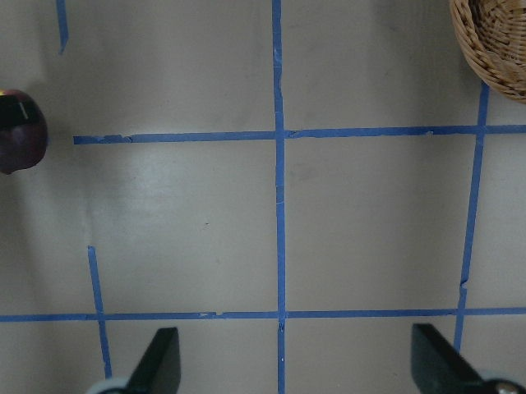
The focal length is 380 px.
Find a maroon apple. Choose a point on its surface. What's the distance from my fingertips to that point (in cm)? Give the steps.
Where the fingertips would meet: pixel (292, 334), depth ≈ 16.0 cm
Maroon apple: pixel (22, 122), depth ≈ 38.1 cm
Ahead = object depth - fingertip depth = 38.1 - 16.0 = 22.1 cm
Right of the fingertips ≈ -25.4 cm
Down from the fingertips ≈ -13.2 cm
Distance = √(ahead² + right² + down²) = √(22.1² + (-25.4)² + (-13.2)²) = 36.2 cm
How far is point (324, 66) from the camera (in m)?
0.434
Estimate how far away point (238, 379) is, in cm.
53.5
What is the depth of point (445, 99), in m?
0.439
